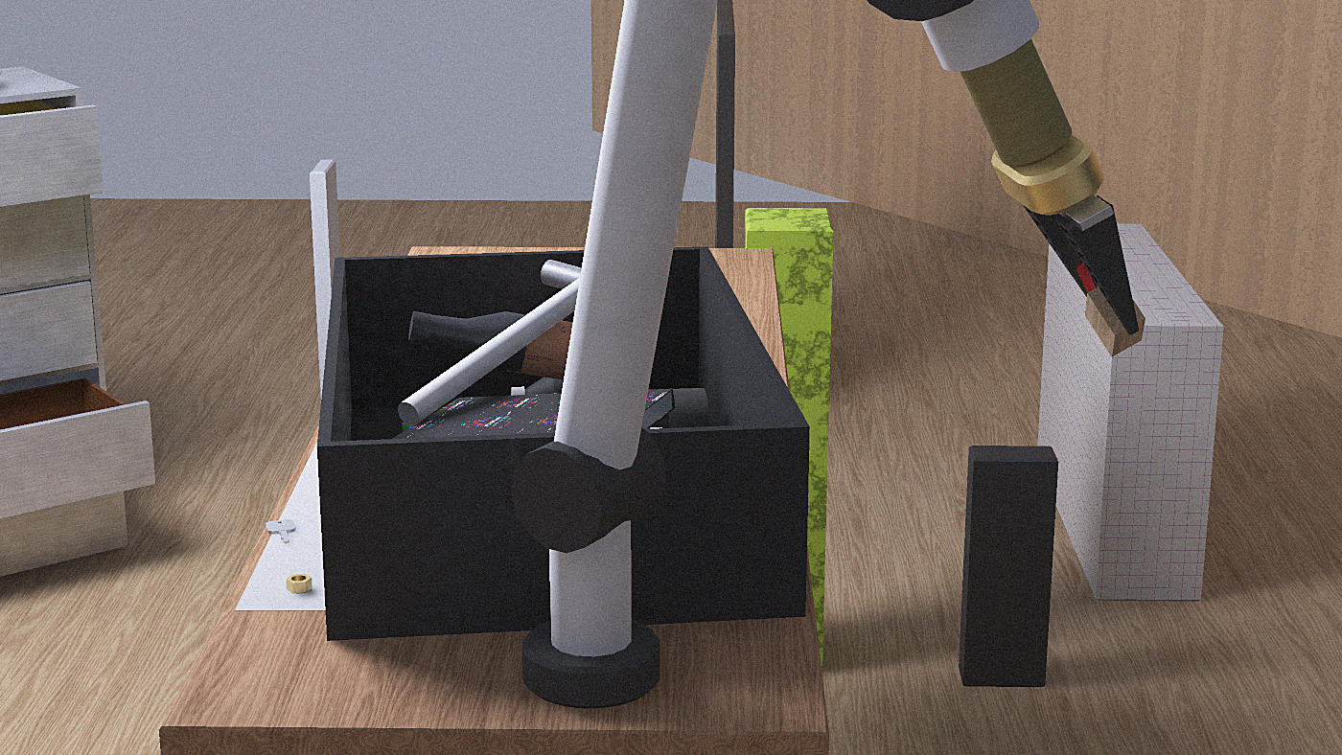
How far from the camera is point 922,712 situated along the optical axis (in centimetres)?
330.4

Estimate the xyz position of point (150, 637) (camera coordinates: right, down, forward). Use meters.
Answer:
(-0.858, 0.430, 3.559)

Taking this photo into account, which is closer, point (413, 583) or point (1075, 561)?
point (413, 583)

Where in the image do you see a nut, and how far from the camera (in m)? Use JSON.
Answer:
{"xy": [299, 583], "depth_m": 1.864}

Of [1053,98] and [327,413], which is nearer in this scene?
[1053,98]

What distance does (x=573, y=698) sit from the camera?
1.653 meters

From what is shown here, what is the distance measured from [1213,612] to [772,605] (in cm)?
203.6

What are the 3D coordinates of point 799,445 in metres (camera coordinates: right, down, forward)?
(0.106, 0.056, 1.774)

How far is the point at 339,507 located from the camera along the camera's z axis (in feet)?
5.712

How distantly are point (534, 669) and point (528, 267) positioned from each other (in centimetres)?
72.9

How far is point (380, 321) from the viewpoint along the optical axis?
230.6 centimetres

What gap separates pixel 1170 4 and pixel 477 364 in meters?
3.764

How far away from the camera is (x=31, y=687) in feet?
11.096

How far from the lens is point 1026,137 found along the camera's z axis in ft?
4.286

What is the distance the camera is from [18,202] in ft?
11.814

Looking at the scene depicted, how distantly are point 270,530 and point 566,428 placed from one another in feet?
1.610

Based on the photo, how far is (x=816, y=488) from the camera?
3.332m

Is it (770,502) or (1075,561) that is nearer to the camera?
(770,502)
